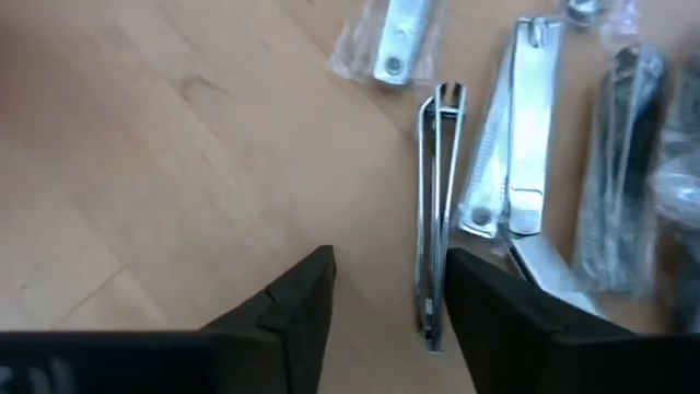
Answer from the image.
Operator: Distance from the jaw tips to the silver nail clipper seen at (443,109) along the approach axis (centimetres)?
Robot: ~2.3 cm
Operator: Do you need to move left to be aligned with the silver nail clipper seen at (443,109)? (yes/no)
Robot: No
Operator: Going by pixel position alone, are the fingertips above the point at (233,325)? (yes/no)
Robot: Yes
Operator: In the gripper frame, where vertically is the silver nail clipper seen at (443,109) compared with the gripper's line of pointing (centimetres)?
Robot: Up: 4.2 cm
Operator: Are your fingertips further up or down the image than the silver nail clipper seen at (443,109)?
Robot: Down
